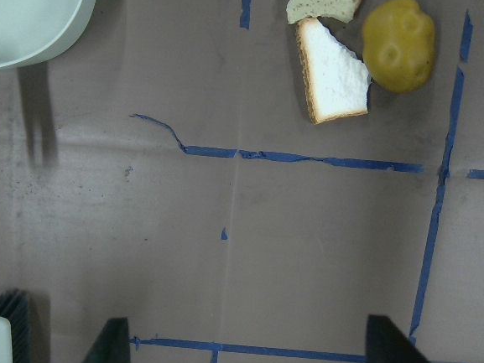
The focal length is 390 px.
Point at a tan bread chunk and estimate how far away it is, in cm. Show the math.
Location: (337, 1)
Edge pixels: (288, 3), (359, 3)
Span in pixels = 359 - 288 = 71 px
True span ≈ 7.3 cm
Depth = focal length * true span / span in pixels = 390 * 7.3 / 71 = 40.1 cm
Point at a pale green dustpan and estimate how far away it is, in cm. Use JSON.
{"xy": [2, 25], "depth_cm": 42.2}
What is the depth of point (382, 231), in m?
0.452
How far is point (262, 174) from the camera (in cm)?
44.4
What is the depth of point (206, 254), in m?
0.461
